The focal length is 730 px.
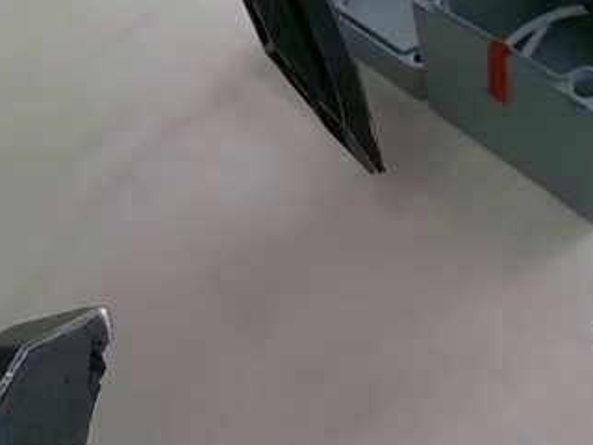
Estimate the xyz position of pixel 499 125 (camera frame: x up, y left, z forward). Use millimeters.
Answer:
(29, -62, 222)

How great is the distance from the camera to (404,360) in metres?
0.193

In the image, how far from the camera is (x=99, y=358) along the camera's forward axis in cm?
10.4

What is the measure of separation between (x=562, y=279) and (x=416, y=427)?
0.197 ft

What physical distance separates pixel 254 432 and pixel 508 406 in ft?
0.217

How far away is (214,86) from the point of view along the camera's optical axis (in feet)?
0.944

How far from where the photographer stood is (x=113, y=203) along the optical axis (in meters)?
0.264

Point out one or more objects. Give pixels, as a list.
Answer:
- lid (382, 4)

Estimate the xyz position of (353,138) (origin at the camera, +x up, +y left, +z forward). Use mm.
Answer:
(24, -16, 212)

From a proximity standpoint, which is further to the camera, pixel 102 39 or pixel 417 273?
pixel 102 39

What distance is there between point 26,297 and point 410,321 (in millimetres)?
133

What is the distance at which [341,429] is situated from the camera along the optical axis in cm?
18.3

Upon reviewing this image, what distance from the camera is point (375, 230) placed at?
0.734ft

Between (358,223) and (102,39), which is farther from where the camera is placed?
(102,39)

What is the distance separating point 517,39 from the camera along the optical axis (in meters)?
0.242

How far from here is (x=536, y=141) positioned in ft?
0.686
